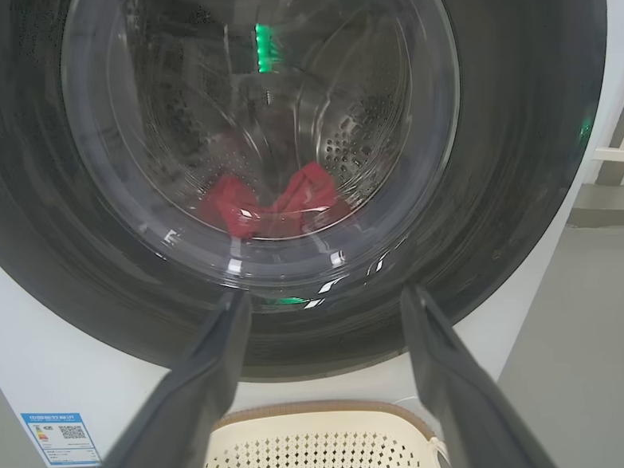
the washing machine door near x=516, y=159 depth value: 30.5 centimetres
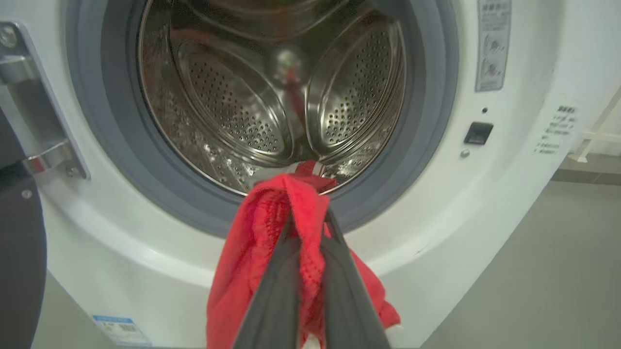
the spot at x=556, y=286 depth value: 64.7 centimetres
